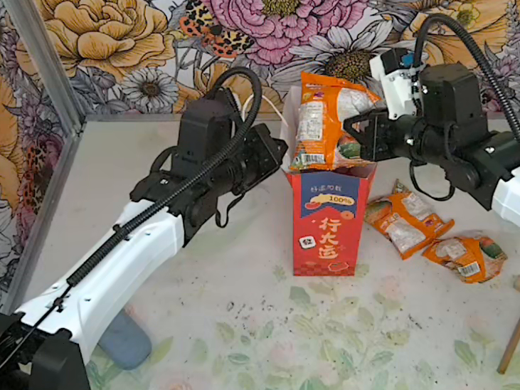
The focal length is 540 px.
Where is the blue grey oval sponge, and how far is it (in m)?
(130, 346), 0.879 m
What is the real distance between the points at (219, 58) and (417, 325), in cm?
67.0
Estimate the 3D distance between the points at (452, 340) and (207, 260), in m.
0.456
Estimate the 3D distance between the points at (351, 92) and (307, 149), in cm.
10.7
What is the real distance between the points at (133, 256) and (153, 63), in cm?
73.0
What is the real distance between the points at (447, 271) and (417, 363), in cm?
18.1
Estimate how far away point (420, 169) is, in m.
0.719
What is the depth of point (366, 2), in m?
1.050
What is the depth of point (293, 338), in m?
0.912
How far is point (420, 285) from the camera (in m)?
0.979
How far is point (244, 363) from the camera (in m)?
0.884
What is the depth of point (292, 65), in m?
1.165
